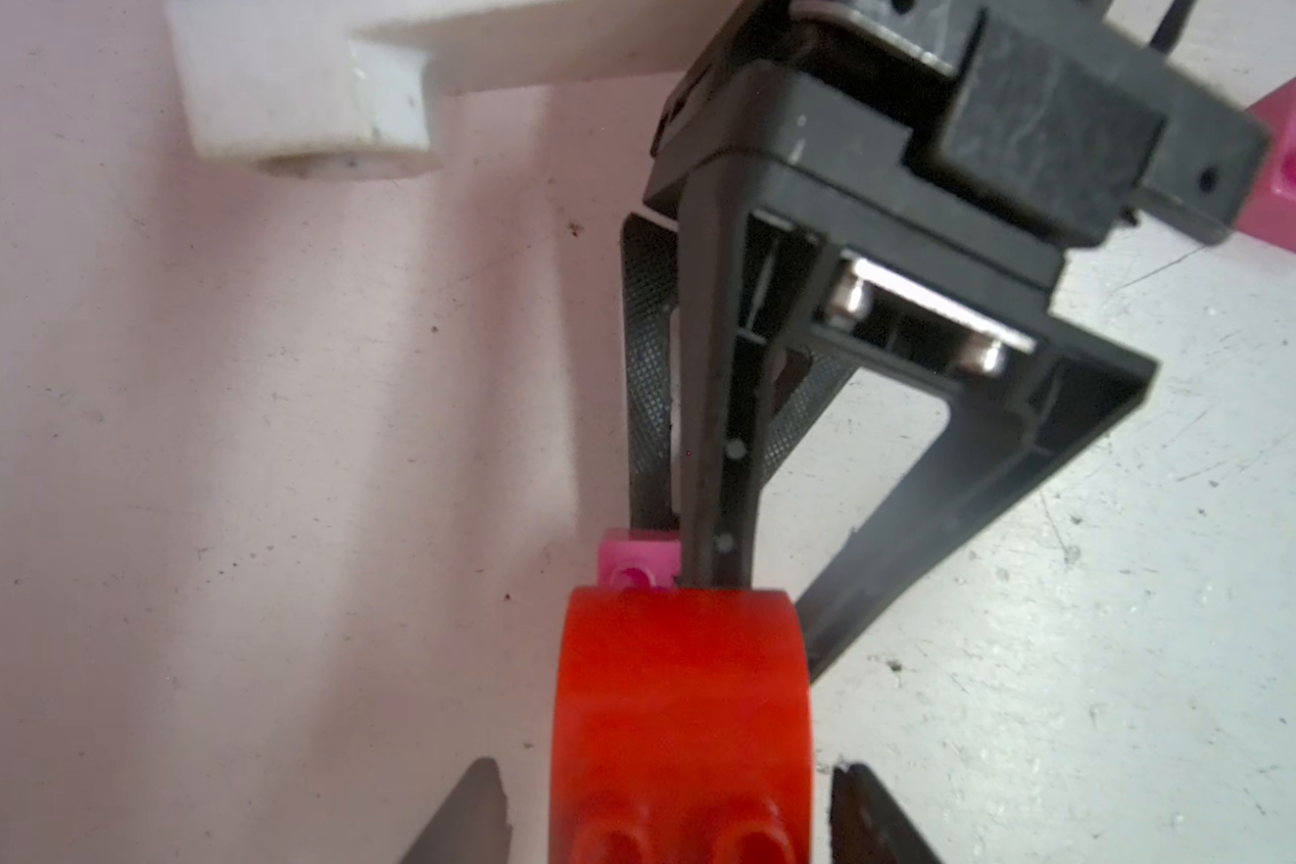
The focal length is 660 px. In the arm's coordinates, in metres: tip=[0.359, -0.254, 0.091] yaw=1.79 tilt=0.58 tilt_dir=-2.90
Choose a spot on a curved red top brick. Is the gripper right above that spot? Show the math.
Curved red top brick: pixel (680, 766)
Going straight down, the gripper lands at: (661, 801)
Gap right in the picture ≈ 0.003 m
Gap up in the picture ≈ 0.014 m
Picture right, in the arm's axes = (cos(yaw), sin(yaw)) = (cos(1.79), sin(1.79)) = (-0.217, 0.976)
Picture up, in the arm's axes = (-sin(yaw), cos(yaw)) = (-0.976, -0.217)
Move = gap right * picture right + gap up * picture up = 0.003 * (-0.217, 0.976) + 0.014 * (-0.976, -0.217) = (-0.014, 0.000) m
Target = tip + move = (0.359, -0.254) + (-0.014, 0.000) = (0.345, -0.254) m
Length of the move = sqrt((-0.014)^2 + 0.000^2) = 0.014 m
Lined up (within 0.02 m)? 0.014 < 0.02, so yes
